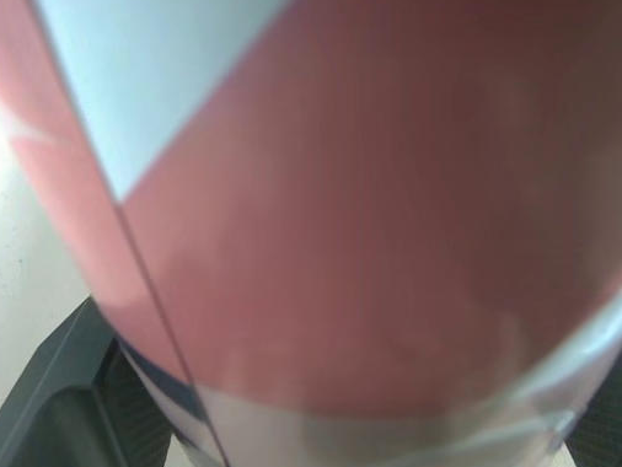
does the surface at <186, 328> sit further than 0.03 m away from the lens
(1) Yes
(2) No
-> 1
Check whether the distance from the camera to the surface at <555, 27> exceeds 0.023 m.
(1) Yes
(2) No
-> 1
How far away does the surface at <273, 107> sit from the point where this was shot?
(1) 0.039 m
(2) 0.019 m
-> 1
please estimate depth for the surface at <186, 189>
(1) 0.044 m
(2) 0.024 m
(3) 0.080 m
(4) 0.147 m
-> 1
If I drew a straight line from the surface at <389, 326> to the surface at <273, 107>, how long would it be?
(1) 0.023 m
(2) 0.034 m
-> 1
Guess how far the surface at <330, 125> is from the lens.
(1) 0.024 m
(2) 0.014 m
(3) 0.064 m
(4) 0.039 m
-> 4
How far away does the surface at <569, 236> sit from the point where this was shot?
(1) 0.045 m
(2) 0.024 m
-> 1
